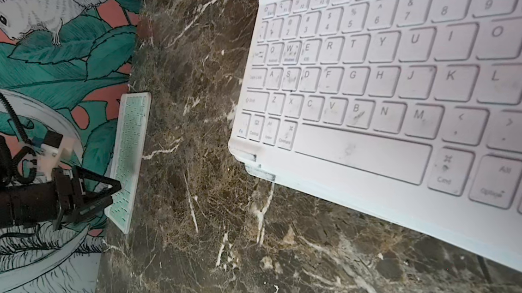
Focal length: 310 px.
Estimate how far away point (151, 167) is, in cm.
51.7
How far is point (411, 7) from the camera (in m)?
0.16
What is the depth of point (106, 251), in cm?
65.7
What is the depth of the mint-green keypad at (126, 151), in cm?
56.8
